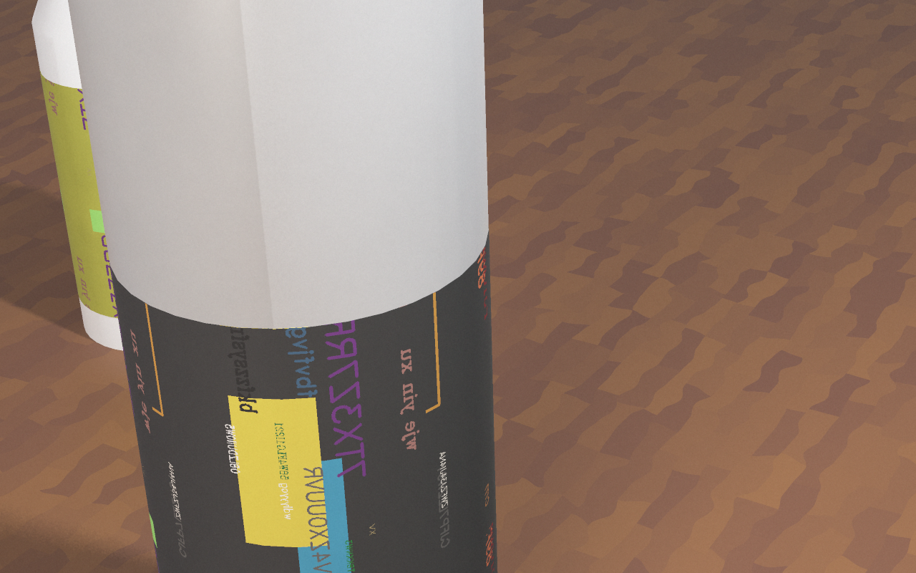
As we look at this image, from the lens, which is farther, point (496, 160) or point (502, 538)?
point (496, 160)

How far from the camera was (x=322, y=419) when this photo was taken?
33.5 cm

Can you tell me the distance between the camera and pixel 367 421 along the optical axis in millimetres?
338

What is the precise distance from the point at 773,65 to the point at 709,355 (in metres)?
0.32

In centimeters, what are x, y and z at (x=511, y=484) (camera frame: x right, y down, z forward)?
(1.8, 6.8, 53.3)

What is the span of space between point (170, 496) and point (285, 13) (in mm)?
127

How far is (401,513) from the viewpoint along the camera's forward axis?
35.4 cm

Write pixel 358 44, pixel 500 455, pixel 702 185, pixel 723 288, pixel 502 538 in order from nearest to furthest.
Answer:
pixel 358 44
pixel 502 538
pixel 500 455
pixel 723 288
pixel 702 185

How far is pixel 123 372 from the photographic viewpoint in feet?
1.99

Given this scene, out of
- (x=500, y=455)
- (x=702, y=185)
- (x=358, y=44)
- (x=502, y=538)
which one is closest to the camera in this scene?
(x=358, y=44)

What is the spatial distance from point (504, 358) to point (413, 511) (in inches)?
9.92

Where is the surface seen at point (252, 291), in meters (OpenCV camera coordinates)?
(-0.042, 0.001, 0.320)

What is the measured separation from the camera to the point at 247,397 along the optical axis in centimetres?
33.2

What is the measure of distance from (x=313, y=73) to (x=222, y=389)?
0.250 ft

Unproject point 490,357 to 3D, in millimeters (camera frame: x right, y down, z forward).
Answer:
(8, 17, 373)

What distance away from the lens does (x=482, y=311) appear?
1.173 feet

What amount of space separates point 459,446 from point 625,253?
1.086 feet

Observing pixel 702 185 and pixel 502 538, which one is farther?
pixel 702 185

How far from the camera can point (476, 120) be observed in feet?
1.10

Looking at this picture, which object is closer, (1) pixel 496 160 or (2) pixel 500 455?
(2) pixel 500 455

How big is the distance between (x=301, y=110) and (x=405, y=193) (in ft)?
0.10

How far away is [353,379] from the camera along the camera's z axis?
332 millimetres

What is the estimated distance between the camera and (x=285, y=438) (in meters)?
0.34
